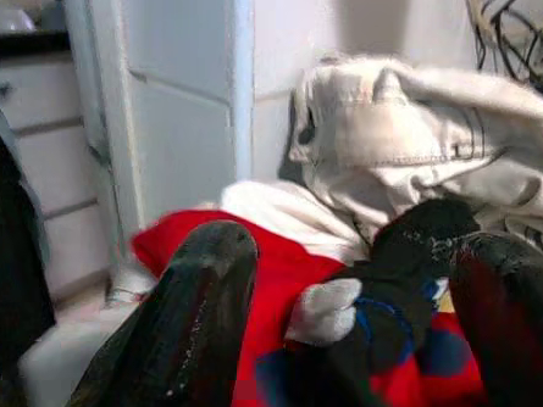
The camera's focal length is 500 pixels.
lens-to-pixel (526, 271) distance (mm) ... 74
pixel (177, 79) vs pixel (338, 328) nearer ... pixel (338, 328)
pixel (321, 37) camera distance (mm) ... 375
